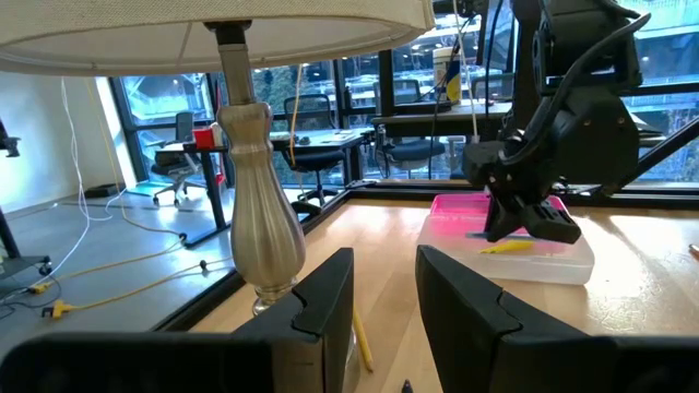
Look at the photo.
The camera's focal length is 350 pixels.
Question: i need the depth for the surface at [386, 330]
In mm, please. Roughly is fine.
Answer: 389 mm.

Question: How far back from the surface at [453, 269] is the surface at [78, 202] along the optical axis, in mm? Roughly is fine.
Answer: 4133 mm.

Question: Tell me: the surface at [91, 239] or the surface at [470, 231], which is nearer the camera?
Answer: The surface at [470, 231].

